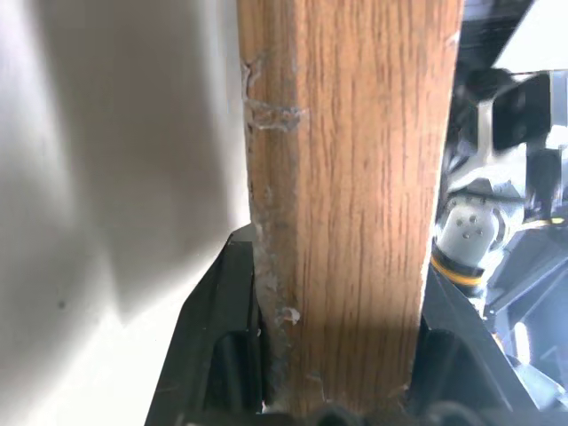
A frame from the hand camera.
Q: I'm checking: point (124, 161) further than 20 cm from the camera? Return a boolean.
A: False
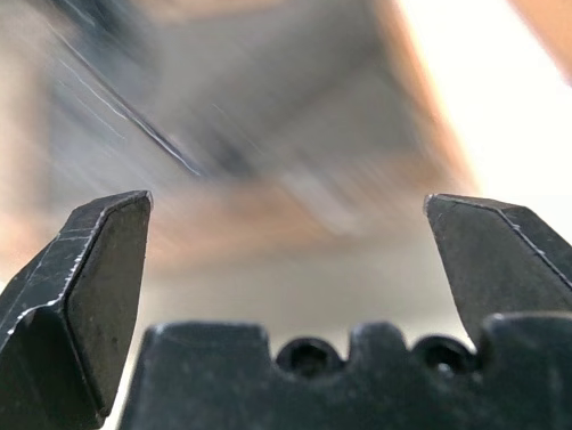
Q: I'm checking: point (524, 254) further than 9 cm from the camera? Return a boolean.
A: False
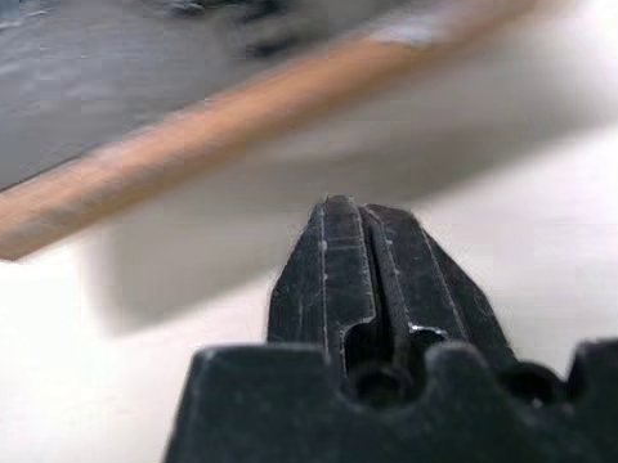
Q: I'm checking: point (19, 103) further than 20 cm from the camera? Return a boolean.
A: False
